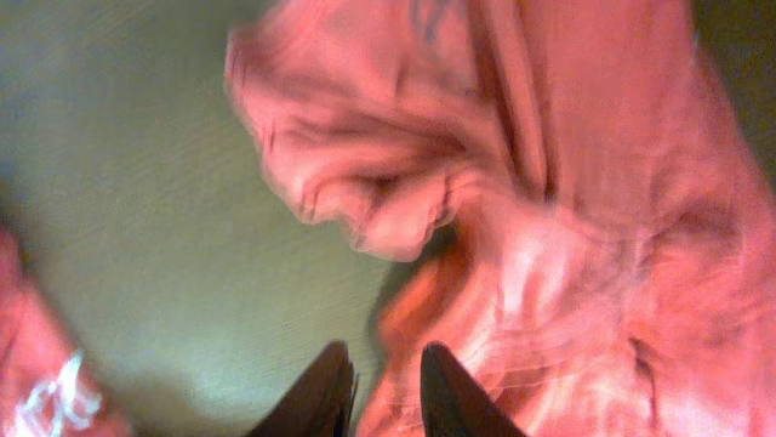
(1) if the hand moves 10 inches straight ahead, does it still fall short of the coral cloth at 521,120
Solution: No.
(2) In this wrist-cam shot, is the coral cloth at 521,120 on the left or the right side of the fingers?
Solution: Right.
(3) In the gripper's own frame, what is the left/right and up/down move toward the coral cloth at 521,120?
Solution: Right by 2.7 inches / up by 1.3 inches.
